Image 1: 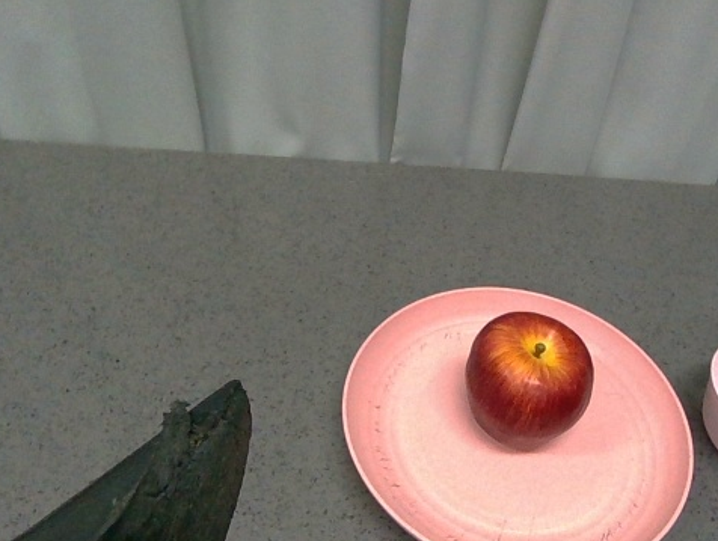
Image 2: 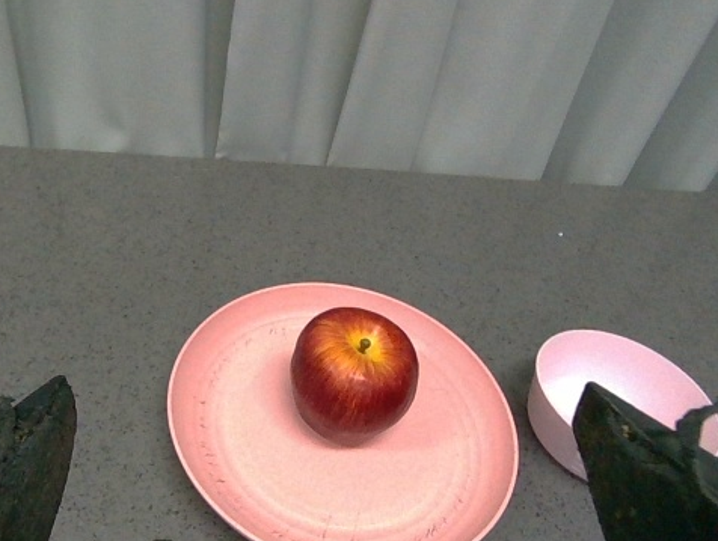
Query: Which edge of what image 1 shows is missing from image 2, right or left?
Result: left
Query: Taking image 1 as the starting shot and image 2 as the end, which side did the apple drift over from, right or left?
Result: right
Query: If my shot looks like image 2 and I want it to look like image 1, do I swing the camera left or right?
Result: left
